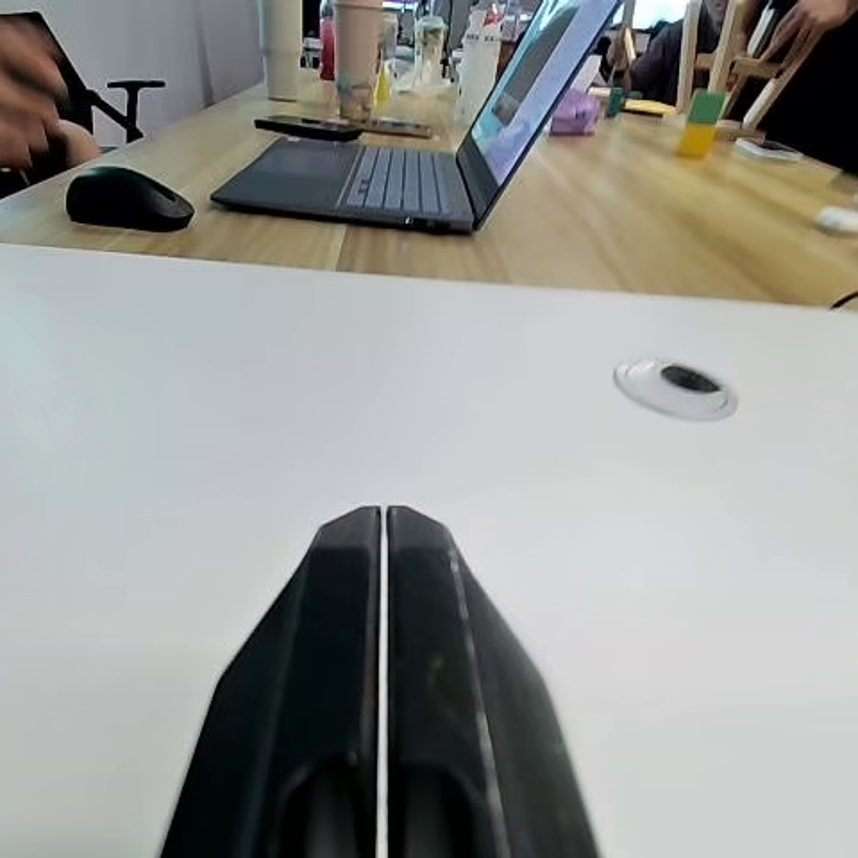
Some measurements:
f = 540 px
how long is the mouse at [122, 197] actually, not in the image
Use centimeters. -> 8.8 centimeters
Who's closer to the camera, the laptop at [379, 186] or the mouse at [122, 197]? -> the mouse
